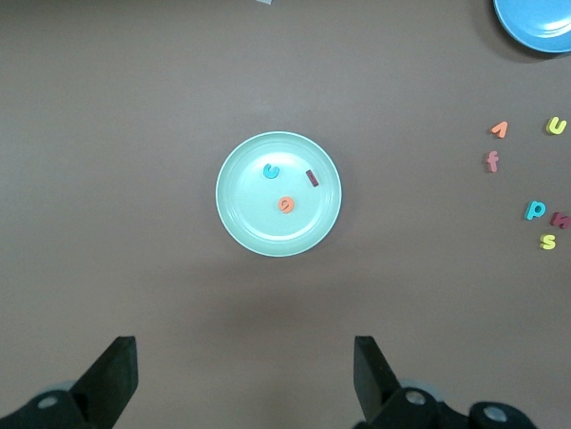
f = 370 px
tcp to the green plate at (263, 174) along the approach axis, how far
No need to be exact. Say it as you would aloud.
four hundred thirty-eight millimetres
